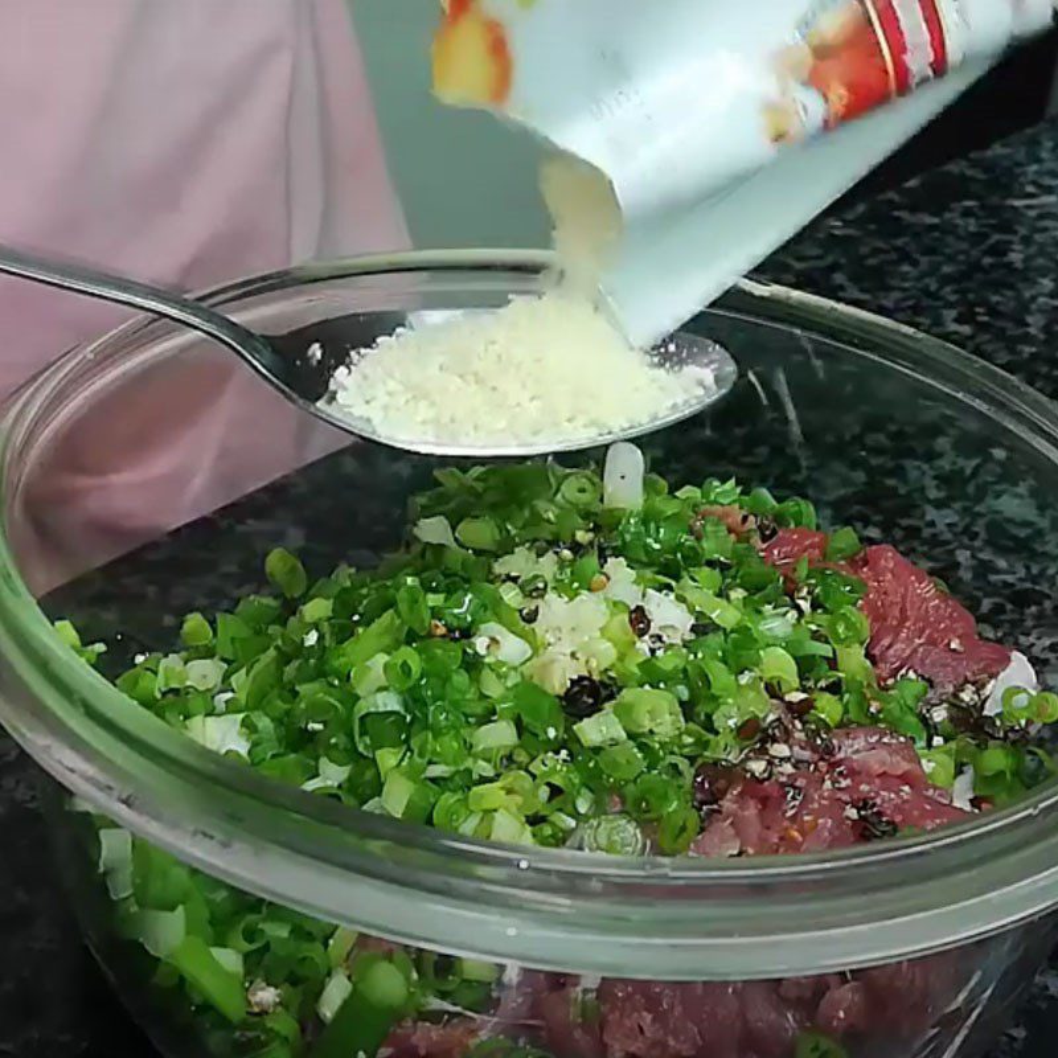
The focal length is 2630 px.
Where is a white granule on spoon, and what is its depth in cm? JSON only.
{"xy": [511, 377], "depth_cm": 42.7}
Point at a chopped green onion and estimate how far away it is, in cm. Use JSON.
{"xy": [210, 977], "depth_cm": 36.7}
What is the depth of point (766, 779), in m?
0.392
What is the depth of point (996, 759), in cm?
41.6
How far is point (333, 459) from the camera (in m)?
0.488
